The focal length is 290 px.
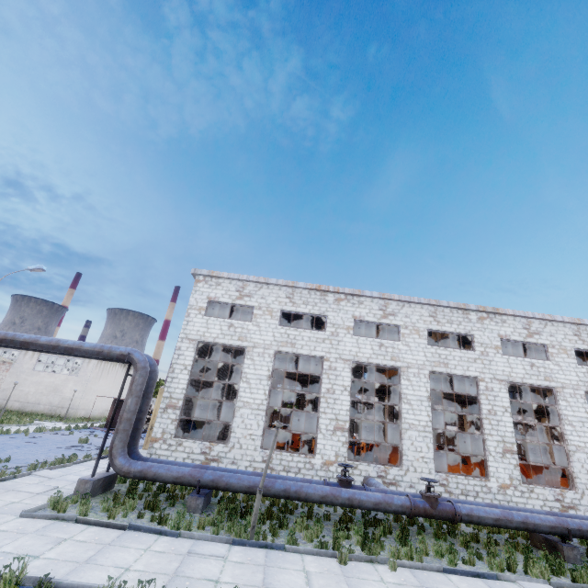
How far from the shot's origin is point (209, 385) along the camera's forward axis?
79.5ft

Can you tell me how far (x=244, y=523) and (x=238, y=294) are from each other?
11574 mm

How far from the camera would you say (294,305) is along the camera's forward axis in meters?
18.2

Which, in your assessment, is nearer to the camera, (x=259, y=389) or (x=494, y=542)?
(x=494, y=542)

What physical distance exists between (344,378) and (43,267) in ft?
64.7

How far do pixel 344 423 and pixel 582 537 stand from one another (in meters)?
9.44

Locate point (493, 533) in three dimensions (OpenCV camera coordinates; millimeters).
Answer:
(8416, 10080, 12383)

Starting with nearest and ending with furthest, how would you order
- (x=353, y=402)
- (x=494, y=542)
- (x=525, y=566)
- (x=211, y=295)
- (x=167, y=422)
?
1. (x=525, y=566)
2. (x=494, y=542)
3. (x=167, y=422)
4. (x=211, y=295)
5. (x=353, y=402)

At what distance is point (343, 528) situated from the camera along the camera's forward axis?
9750 millimetres

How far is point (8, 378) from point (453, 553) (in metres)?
47.5

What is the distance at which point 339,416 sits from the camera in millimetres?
15844

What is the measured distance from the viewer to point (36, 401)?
3469 cm

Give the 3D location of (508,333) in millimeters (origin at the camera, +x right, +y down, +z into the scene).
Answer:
(13214, 2405, 18109)

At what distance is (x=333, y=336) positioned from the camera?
17.5 m

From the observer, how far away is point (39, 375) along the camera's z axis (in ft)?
117

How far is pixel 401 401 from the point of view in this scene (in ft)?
53.9

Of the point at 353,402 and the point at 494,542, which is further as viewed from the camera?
the point at 353,402

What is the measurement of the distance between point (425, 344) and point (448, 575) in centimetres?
1120

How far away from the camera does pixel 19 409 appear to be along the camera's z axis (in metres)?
34.3

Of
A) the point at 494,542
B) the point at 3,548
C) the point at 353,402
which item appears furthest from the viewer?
the point at 353,402

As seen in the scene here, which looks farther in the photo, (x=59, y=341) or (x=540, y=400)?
(x=540, y=400)

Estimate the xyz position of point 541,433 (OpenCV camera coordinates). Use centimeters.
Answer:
(2792, 1570, 3316)

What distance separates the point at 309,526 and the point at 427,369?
10949 millimetres
